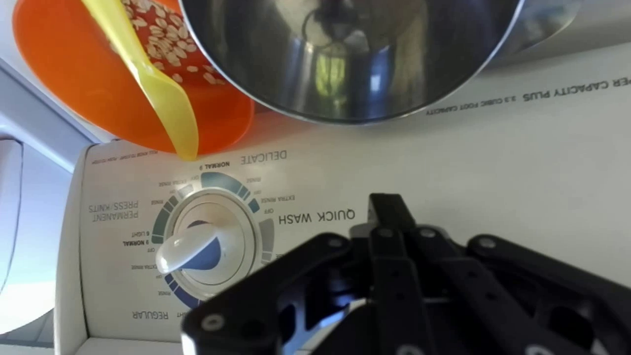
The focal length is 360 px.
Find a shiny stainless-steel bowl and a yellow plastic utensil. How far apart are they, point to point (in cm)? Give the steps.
Shiny stainless-steel bowl: pixel (355, 74), depth: about 16.7 cm
Yellow plastic utensil: pixel (167, 105), depth: about 19.8 cm
Gap in the image plane: about 10.0 cm
Depth gap = 19.8 - 16.7 = 3.1 cm
Total distance = sqrt(gap in the image plane^2 + depth gap^2) = sqrt(10.0^2 + 3.1^2) = 10.5 cm
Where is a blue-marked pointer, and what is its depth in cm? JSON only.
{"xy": [207, 246], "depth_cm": 21.0}
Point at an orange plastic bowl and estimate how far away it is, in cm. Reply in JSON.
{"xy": [74, 88], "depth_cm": 21.2}
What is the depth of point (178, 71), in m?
0.237
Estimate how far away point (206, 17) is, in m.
0.142
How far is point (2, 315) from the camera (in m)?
0.348
